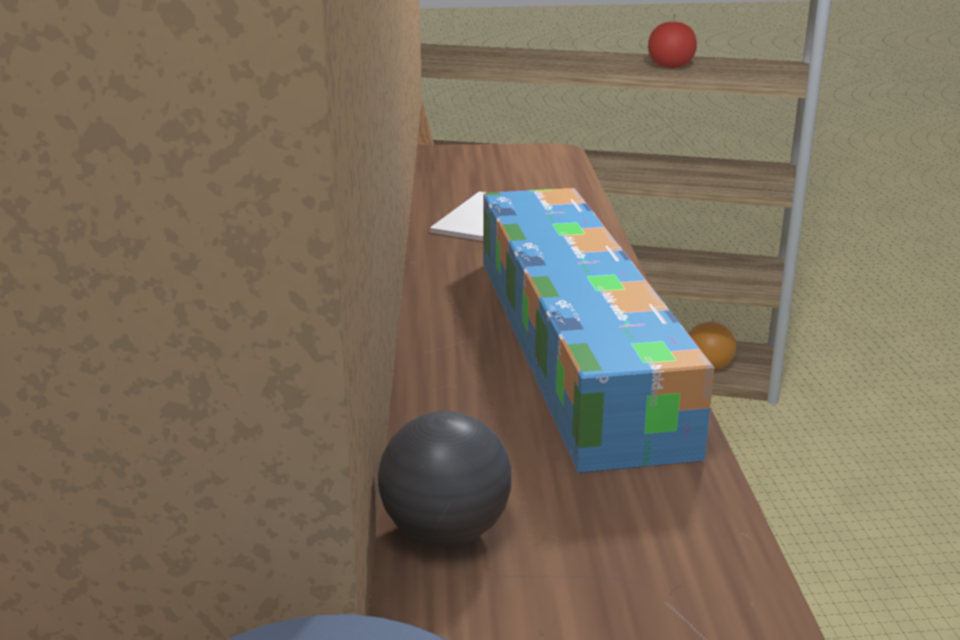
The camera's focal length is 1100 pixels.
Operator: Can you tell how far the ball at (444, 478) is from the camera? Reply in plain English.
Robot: Approximately 30.9 centimeters.
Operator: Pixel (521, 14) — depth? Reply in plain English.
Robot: Close to 469.9 centimeters.
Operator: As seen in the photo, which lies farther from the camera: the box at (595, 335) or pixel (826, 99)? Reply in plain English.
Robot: Pixel (826, 99), I'd say.
